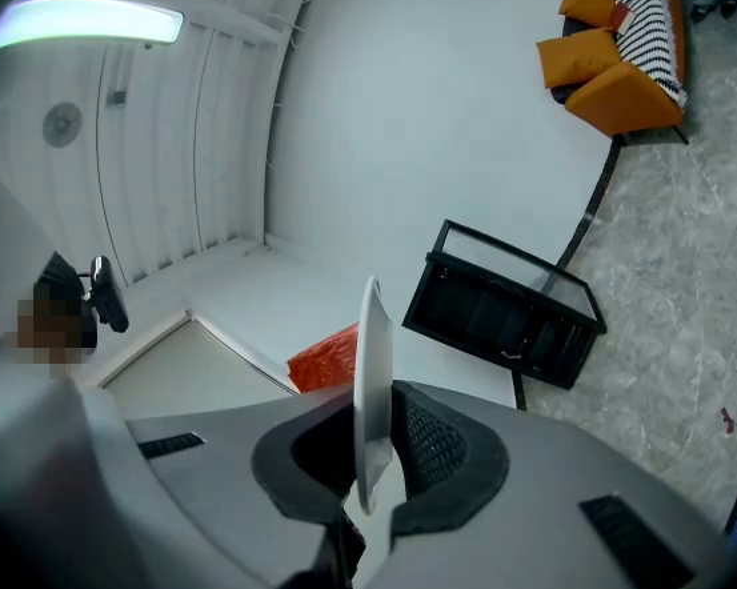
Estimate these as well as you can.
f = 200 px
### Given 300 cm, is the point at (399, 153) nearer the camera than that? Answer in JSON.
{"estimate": true}

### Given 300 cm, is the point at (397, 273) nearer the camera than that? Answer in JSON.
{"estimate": true}

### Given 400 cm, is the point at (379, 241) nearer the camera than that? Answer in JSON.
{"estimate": true}

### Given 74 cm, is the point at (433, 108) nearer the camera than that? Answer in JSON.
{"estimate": false}

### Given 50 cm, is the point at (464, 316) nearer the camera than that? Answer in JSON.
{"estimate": false}

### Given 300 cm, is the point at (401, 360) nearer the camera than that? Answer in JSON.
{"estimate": true}

